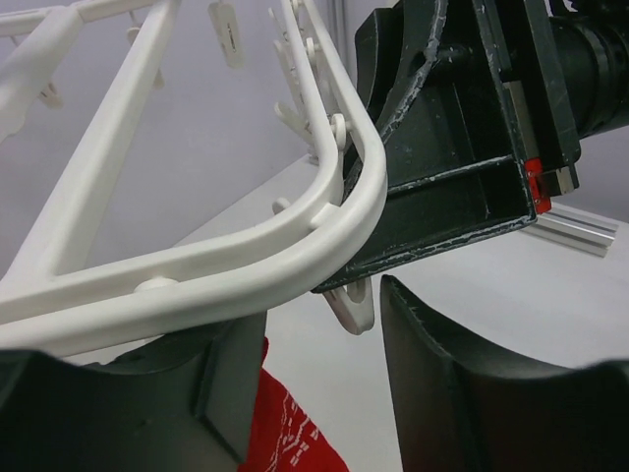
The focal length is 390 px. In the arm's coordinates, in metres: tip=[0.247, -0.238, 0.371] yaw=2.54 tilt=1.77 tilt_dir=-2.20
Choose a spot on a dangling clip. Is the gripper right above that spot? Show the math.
Dangling clip: pixel (354, 308)
Where the gripper would land: below the image
Offset right in the image ≈ 0.012 m
Offset up in the image ≈ -0.021 m, ignoring height (the point only appears above the landing spot because of the viewpoint)
Image right, in the arm's axes = (cos(yaw), sin(yaw)) = (cos(2.54), sin(2.54)) = (-0.824, 0.566)
Image up, in the arm's axes = (-sin(yaw), cos(yaw)) = (-0.566, -0.824)
Move = offset right × image right + offset up × image up = 0.012 × (-0.824, 0.566) + (-0.021) × (-0.566, -0.824) = (0.002, 0.024) m
Goal = tip + move = (0.247, -0.238) + (0.002, 0.024) = (0.249, -0.214) m
Length of the move = √(0.002² + 0.024²) = 0.024 m
Lined up (within 0.02 m)? 0.024 ≥ 0.02, so no
